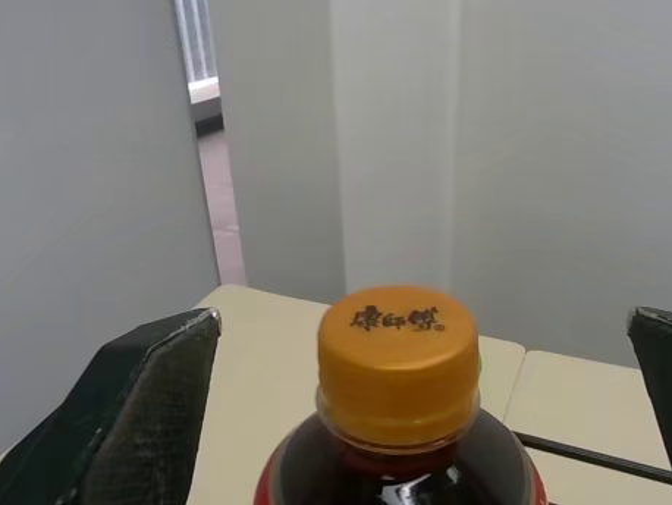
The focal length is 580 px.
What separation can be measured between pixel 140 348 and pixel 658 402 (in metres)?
0.08

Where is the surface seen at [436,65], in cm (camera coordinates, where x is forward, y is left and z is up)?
(81.3, -14.4, 26.4)

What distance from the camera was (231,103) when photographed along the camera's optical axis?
0.82 metres

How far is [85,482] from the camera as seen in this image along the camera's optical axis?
6.0cm

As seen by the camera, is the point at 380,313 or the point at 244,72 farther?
the point at 244,72

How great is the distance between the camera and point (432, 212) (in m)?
0.89

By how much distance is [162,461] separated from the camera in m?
0.07

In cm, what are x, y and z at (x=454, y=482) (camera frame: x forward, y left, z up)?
(9.1, -1.9, -3.8)

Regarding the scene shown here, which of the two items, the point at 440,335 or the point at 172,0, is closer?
the point at 440,335

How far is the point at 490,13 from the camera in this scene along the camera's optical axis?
769 mm

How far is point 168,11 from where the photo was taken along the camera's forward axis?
0.75m

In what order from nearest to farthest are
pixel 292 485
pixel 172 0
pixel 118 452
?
1. pixel 118 452
2. pixel 292 485
3. pixel 172 0

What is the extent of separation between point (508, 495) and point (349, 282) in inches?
28.54

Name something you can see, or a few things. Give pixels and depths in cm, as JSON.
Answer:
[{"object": "cap", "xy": [398, 344], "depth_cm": 8.0}]

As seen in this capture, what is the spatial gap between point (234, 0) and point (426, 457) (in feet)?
2.50

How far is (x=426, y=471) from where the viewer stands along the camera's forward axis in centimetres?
9.1

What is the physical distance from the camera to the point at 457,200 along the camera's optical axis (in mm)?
870
